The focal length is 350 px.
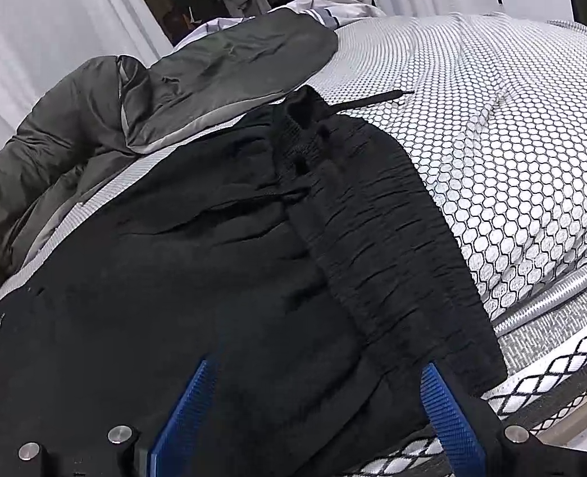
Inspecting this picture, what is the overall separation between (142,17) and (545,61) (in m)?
1.68

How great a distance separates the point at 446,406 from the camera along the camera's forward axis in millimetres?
81

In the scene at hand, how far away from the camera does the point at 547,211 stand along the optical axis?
0.16m

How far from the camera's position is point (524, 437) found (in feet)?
0.19

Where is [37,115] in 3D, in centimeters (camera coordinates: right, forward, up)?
(-71.3, 71.9, 36.2)

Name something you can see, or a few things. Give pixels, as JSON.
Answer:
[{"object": "waistband", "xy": [386, 239]}]

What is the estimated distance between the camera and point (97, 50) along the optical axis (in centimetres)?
128.7

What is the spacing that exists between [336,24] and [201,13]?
2.35 m

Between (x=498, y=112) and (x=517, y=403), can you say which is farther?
(x=498, y=112)

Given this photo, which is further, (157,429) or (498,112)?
(498,112)

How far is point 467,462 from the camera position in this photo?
0.203 feet

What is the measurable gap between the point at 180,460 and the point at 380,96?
0.36 meters

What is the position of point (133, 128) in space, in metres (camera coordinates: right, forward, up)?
(-0.373, 0.717, 0.264)

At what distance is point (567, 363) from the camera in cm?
12.9

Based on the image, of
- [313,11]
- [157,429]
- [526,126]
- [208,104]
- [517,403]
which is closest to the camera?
[157,429]

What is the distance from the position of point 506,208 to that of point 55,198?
3.024ft

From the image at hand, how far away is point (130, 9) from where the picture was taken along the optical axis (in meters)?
1.24

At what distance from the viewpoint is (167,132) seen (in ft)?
2.16
